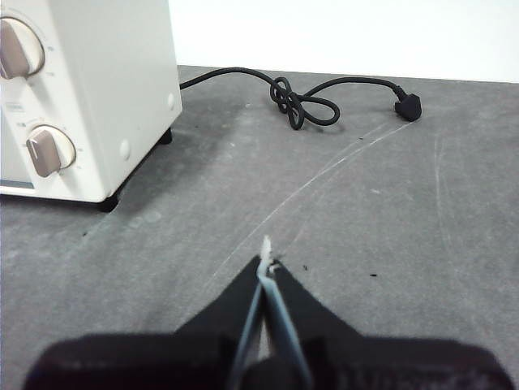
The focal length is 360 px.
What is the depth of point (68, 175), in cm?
29.8
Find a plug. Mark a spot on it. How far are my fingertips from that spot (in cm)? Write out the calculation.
Where the fingertips would meet: pixel (265, 264), depth ≈ 13.4 cm
Plug: pixel (408, 107), depth ≈ 51.6 cm
Ahead = object depth - fingertip depth = 51.6 - 13.4 = 38.2 cm
Right of the fingertips ≈ 20.0 cm
Down from the fingertips ≈ -14.7 cm
Straight-line distance = sqrt(ahead^2 + right^2 + down^2) = sqrt(38.2^2 + 20.0^2 + (-14.7)^2) = 45.6 cm
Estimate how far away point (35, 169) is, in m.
0.274
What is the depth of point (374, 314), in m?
0.255
